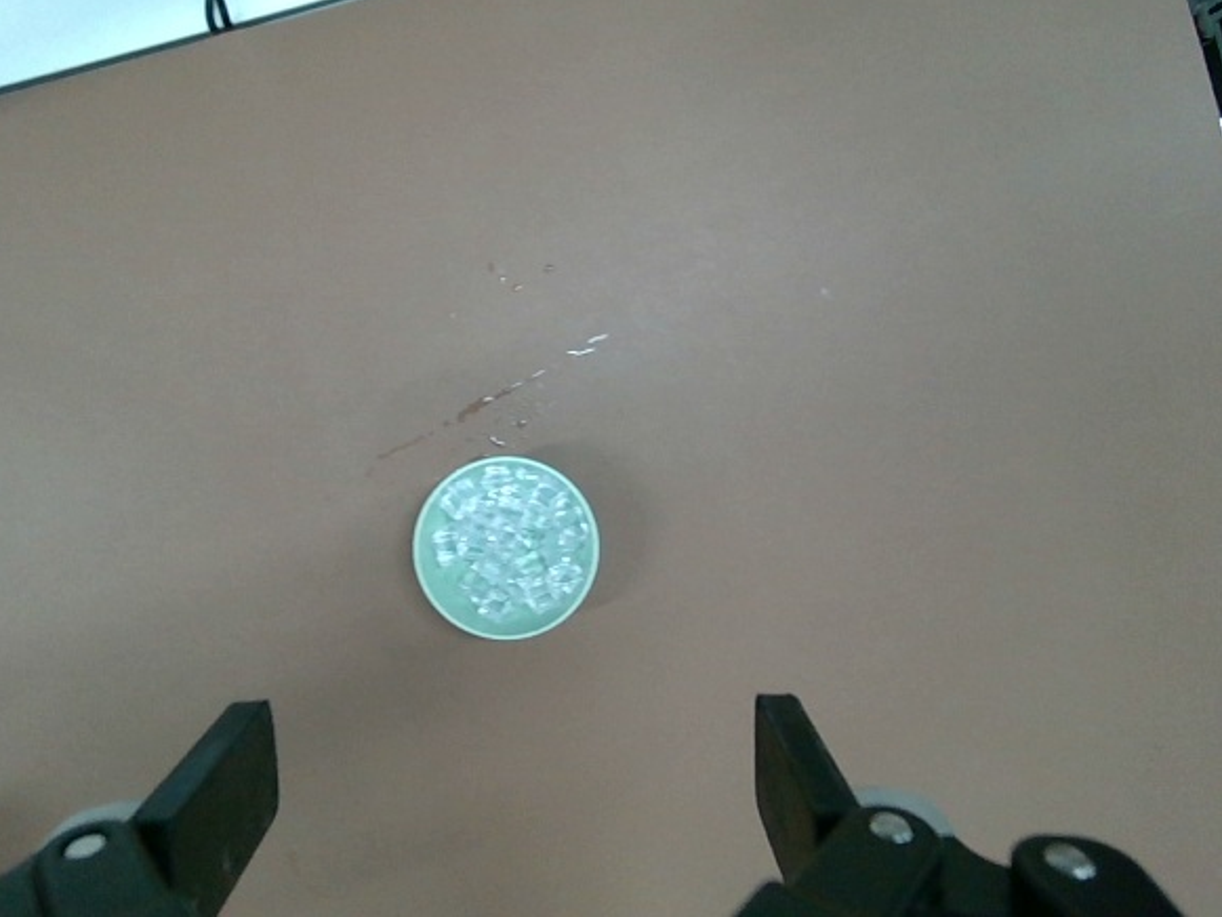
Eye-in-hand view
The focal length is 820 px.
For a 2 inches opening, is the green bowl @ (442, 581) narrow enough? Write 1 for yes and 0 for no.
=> 0
